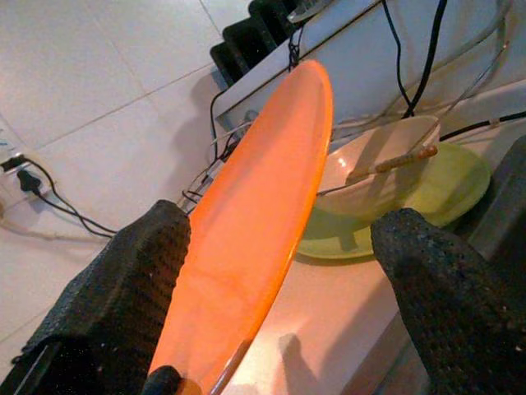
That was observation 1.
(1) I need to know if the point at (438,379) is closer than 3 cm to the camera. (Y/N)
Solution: N
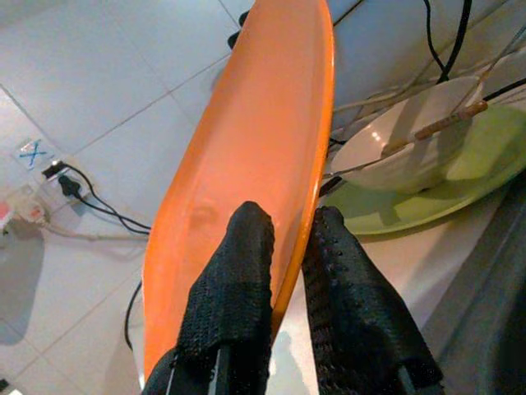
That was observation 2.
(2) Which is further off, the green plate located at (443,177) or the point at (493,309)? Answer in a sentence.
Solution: That would be the green plate located at (443,177).
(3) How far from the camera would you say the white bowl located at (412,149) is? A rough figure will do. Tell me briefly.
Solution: 26 cm or so.
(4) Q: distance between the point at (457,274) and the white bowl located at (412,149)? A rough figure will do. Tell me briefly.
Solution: About 10 cm apart.
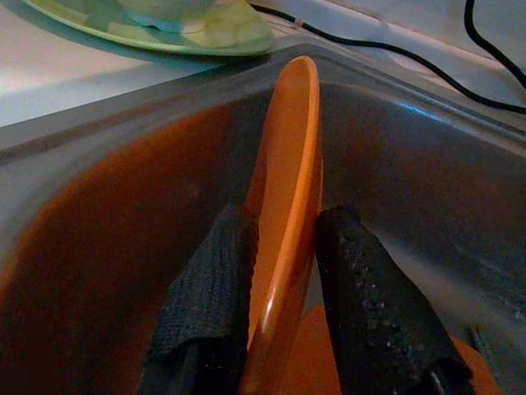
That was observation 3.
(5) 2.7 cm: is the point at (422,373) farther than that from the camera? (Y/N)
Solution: Y
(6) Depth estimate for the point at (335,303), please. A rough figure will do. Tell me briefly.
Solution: 8 cm.
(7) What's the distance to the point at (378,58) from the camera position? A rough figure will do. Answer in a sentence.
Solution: The camera is 36 cm from the point at (378,58).
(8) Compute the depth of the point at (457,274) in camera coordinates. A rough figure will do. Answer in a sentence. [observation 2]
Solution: I'd say 22 cm.
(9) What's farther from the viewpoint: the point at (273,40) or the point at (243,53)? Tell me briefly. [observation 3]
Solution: The point at (273,40).
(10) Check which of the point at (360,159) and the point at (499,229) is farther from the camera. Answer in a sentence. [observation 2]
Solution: I'd go with the point at (360,159).
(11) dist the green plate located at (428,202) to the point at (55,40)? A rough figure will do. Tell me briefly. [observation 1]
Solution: 78 cm
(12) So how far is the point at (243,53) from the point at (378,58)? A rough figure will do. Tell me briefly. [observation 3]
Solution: Best guess: 19 cm.
